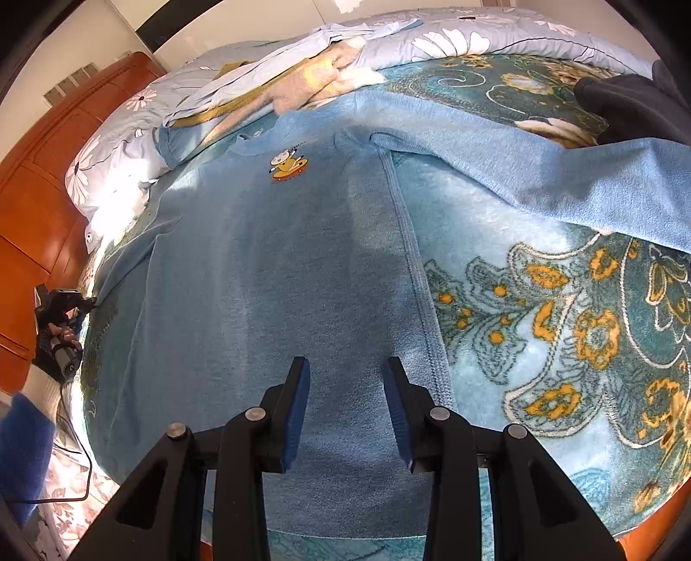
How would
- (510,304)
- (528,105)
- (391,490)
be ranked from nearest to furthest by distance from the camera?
(391,490) < (510,304) < (528,105)

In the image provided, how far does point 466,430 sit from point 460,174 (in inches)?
7.27

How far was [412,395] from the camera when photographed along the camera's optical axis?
9.0cm

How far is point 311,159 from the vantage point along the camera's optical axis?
0.801 ft

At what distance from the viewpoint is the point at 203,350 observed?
19.2cm

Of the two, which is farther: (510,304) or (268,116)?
(268,116)

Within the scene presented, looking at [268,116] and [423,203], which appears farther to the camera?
[268,116]

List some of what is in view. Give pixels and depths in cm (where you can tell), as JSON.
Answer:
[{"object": "wooden headboard", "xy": [39, 181]}, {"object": "light blue long-sleeved shirt", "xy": [268, 276], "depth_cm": 19.4}, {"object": "patterned blanket", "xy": [562, 324], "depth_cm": 11.2}, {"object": "dark grey garment", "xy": [631, 108]}]

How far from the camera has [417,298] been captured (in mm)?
146

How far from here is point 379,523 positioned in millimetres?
99

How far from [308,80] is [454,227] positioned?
1.090 feet

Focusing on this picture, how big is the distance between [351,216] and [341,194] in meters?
0.03

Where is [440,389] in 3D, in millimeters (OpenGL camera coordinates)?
(48, -46, -121)

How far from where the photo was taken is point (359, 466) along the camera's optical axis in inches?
4.72

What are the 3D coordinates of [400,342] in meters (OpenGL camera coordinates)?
(0.030, -0.025, -0.140)

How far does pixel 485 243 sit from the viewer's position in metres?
0.15

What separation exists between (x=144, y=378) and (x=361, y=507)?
0.791 ft

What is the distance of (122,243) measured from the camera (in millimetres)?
453
